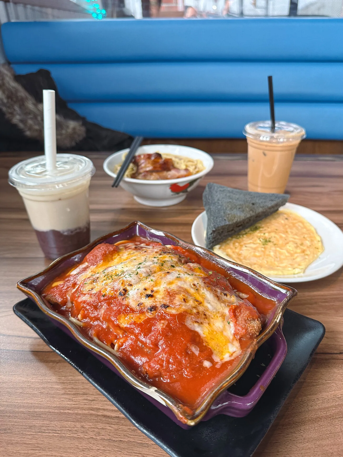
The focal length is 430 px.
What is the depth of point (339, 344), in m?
0.411
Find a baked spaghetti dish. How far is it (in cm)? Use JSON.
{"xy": [159, 313], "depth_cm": 35.2}
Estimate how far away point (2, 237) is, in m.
0.584
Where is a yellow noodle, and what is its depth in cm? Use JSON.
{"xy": [176, 162], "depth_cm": 71.0}
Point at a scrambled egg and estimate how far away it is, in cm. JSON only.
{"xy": [274, 245], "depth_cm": 53.8}
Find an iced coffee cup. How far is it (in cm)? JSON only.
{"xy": [56, 200], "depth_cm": 49.6}
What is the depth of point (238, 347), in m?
0.347
